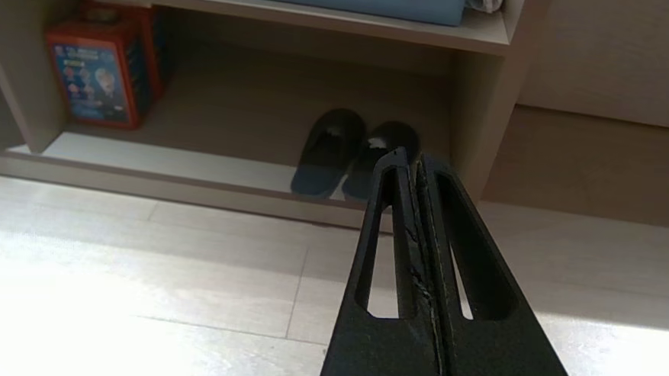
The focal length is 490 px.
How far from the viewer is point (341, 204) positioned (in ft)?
3.10

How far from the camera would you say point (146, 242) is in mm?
937

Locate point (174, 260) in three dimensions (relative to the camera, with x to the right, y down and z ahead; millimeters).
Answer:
(-288, 130, 914)

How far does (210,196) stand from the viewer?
38.61 inches

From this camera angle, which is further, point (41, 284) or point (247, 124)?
point (247, 124)

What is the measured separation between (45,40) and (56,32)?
1.05 inches

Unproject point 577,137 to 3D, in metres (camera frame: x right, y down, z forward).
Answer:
(0.637, -0.133, 1.238)

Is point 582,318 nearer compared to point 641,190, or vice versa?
point 582,318

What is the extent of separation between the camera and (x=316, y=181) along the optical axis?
0.96 m

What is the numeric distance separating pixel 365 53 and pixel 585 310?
0.79 metres

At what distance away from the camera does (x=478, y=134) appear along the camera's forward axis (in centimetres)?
80.1

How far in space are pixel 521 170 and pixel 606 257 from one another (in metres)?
0.28

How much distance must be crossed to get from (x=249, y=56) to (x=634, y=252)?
1.00 m

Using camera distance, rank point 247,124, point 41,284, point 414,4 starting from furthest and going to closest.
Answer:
point 247,124, point 41,284, point 414,4

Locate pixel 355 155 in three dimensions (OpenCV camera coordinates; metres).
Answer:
(0.045, -0.069, 1.020)

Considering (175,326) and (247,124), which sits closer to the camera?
(175,326)

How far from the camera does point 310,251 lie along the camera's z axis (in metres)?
0.95

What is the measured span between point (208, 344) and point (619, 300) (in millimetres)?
756

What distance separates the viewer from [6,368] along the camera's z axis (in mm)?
760

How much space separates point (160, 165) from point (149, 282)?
0.23 m

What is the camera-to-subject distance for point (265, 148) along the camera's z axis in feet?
3.38

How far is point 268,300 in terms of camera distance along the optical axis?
34.17 inches

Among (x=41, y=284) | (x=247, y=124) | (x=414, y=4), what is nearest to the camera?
(x=414, y=4)
